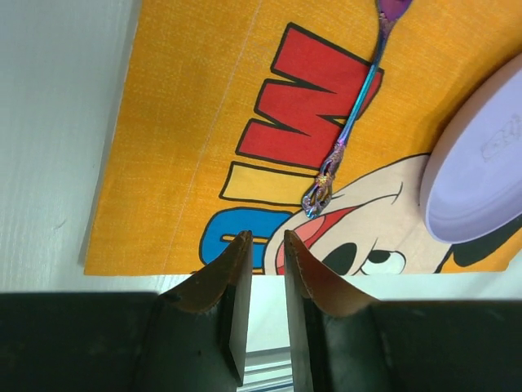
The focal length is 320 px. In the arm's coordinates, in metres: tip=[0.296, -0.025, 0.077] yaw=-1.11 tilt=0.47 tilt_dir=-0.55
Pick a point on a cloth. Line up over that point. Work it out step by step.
Cloth: at (241, 89)
Spot straight below the gripper: (229, 175)
Error right in the image ≈ 0.011 m
Error up in the image ≈ 0.051 m
Image right, in the arm's axes = (cos(yaw), sin(yaw)) = (cos(-1.11), sin(-1.11)) = (0.445, -0.896)
Image up, in the arm's axes = (-sin(yaw), cos(yaw)) = (0.896, 0.445)
Move = error right × image right + error up × image up = 0.011 × (0.445, -0.896) + 0.051 × (0.896, 0.445) = (0.051, 0.013) m
Target = tip + move = (0.296, -0.025) + (0.051, 0.013) = (0.347, -0.012) m
Distance to move = √(0.051² + 0.013²) = 0.053 m
Lined up before moving (within 0.02 m)? 0.053 ≥ 0.02, so no
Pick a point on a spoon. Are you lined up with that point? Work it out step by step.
Spoon: at (316, 199)
Spot straight below the gripper: (229, 175)
Error right in the image ≈ 0.065 m
Error up in the image ≈ -0.040 m
Image right, in the arm's axes = (cos(yaw), sin(yaw)) = (cos(-1.11), sin(-1.11)) = (0.445, -0.896)
Image up, in the arm's axes = (-sin(yaw), cos(yaw)) = (0.896, 0.445)
Move = error right × image right + error up × image up = 0.065 × (0.445, -0.896) + (-0.040) × (0.896, 0.445) = (-0.007, -0.076) m
Target = tip + move = (0.296, -0.025) + (-0.007, -0.076) = (0.289, -0.101) m
Distance to move = √((-0.007)² + (-0.076)²) = 0.076 m
Lined up (within 0.02 m)? 0.076 ≥ 0.02, so no
